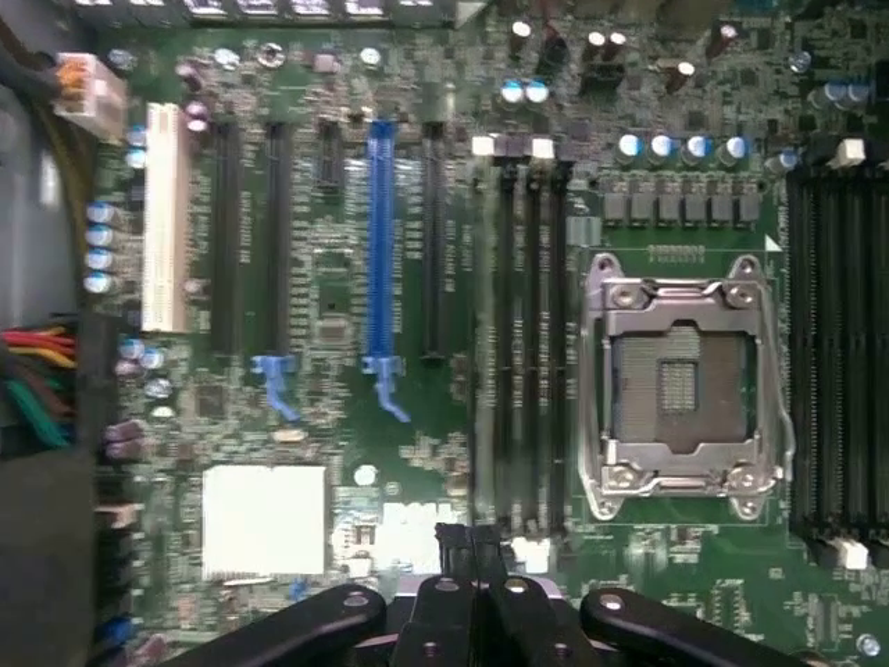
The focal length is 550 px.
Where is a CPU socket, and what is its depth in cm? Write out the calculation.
Pixel: (684, 413)
Endpoints: (686, 280), (686, 495)
Span in pixels = 495 − 280 = 215 px
Actual span ≈ 8.3 cm
Distance = focal length × actual span / span in pixels = 550 × 8.3 / 215 = 21.2 cm
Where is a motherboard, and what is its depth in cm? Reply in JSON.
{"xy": [446, 263], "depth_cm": 21.6}
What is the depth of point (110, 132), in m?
0.211
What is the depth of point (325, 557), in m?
0.212
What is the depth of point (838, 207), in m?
0.213
